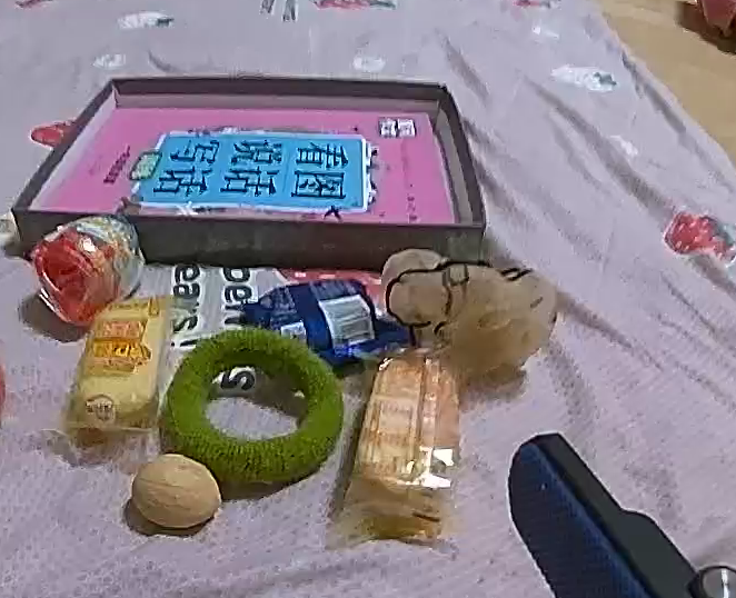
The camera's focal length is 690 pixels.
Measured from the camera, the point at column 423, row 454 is 26 cm away.
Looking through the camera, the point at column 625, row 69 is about 72 cm away.
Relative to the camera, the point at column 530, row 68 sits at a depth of 69 cm.
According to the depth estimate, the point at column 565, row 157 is 55 cm from the camera.
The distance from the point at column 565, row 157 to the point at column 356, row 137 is 18 cm.
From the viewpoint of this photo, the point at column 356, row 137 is 55 cm away.
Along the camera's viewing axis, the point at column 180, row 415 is 28 cm out.
